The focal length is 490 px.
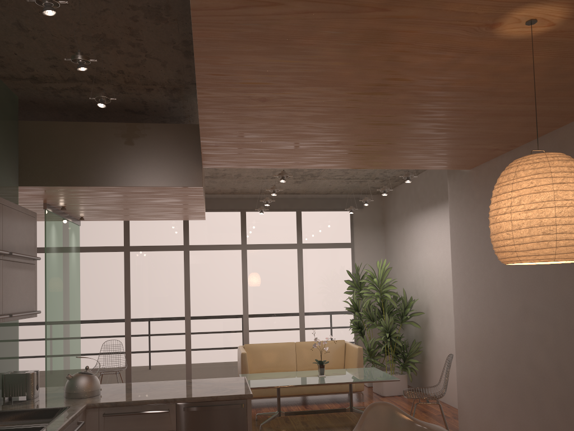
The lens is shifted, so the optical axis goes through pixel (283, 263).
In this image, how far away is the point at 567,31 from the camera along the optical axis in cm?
221

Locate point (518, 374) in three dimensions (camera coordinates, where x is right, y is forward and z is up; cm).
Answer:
(197, 414, -93)

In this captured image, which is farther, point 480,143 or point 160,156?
point 160,156

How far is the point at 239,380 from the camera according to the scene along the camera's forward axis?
14.0 ft

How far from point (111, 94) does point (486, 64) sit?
10.2 ft

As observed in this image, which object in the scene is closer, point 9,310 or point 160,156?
point 9,310

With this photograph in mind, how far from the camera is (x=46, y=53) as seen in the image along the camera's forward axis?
351cm

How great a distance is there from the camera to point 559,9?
2.02 m

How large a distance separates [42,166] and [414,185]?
18.2 ft

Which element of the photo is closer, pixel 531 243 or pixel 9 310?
pixel 531 243

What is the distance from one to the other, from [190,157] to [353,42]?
8.20ft

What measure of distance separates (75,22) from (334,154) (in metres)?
2.11

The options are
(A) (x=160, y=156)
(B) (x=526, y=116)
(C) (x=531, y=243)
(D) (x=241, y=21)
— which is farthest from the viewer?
(A) (x=160, y=156)

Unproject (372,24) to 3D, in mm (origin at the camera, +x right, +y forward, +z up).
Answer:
(379, 2103, 1013)

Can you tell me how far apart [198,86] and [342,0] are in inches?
40.7

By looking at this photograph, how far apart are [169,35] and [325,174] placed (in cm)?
448

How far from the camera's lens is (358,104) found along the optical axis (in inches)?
119

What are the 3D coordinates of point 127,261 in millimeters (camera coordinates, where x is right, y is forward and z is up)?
(-2709, 8599, 41)

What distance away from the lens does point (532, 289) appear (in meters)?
3.94

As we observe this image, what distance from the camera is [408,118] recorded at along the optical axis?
130 inches

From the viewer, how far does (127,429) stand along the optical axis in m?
3.59

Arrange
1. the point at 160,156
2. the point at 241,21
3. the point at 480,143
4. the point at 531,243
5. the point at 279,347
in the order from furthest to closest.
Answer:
the point at 279,347
the point at 160,156
the point at 480,143
the point at 241,21
the point at 531,243

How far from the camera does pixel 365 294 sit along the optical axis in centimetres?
752
